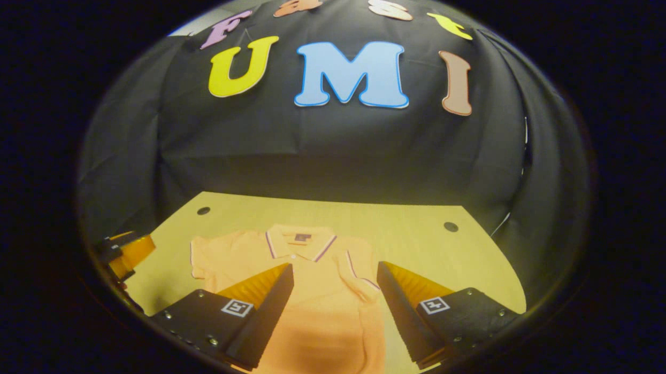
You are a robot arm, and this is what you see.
What's the distance to the wooden table near (419, 246) from the camera position in cm? Answer: approximately 31.8 cm
How far does the camera sit from the orange polo shirt near (318, 316) in cm? Answer: approximately 18.4 cm
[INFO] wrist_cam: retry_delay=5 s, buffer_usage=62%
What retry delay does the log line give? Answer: 5 s
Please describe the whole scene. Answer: A short-sleeved orange shirt with a collar lies on a pale table, with two gripper fingers reaching in from the bottom of the view. Behind the table hangs a black cloth decorated with large colourful letters.
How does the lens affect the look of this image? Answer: Fisheye distortion with dark, rounded edges
Report the depth value at the point at (356, 255). (in cm) Answer: approximately 29.5 cm
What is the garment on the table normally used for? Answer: It is worn on the upper body as clothing.
